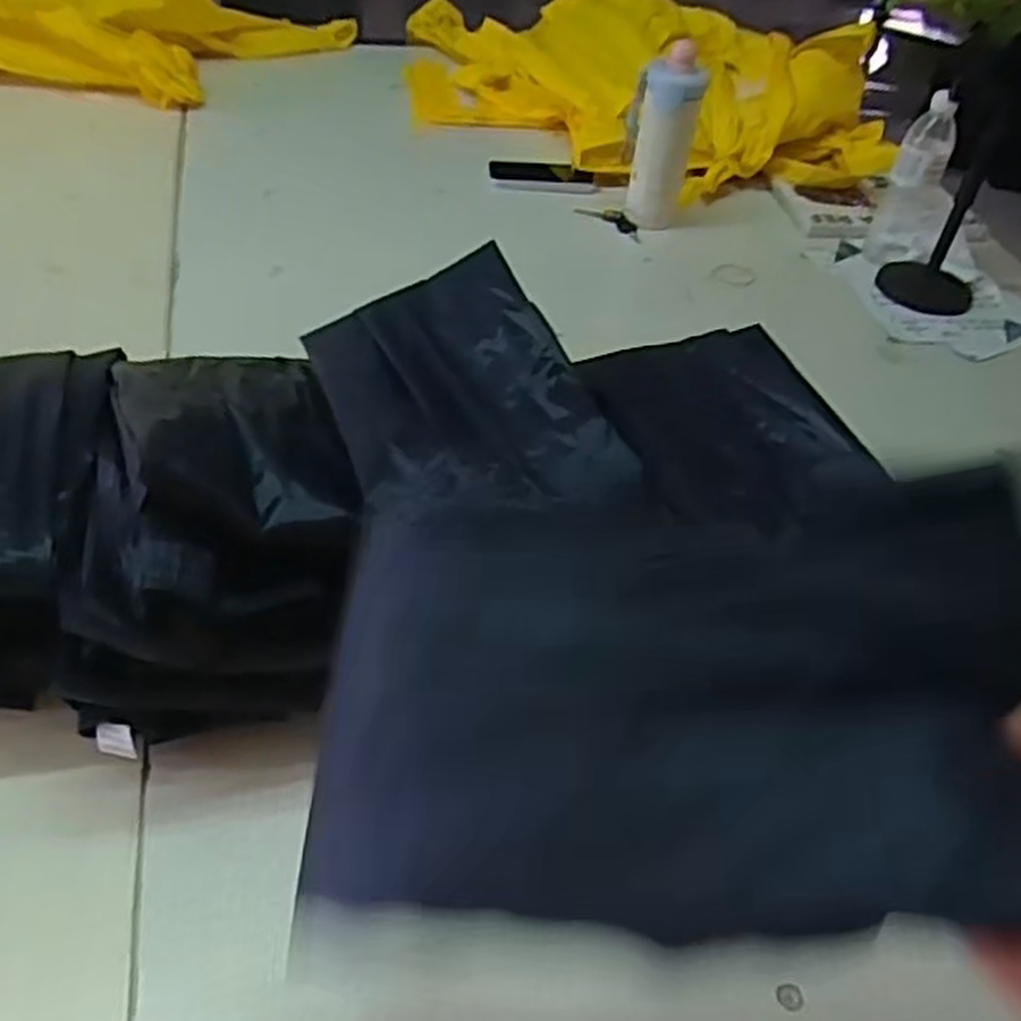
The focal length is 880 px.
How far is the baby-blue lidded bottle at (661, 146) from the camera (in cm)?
120.6
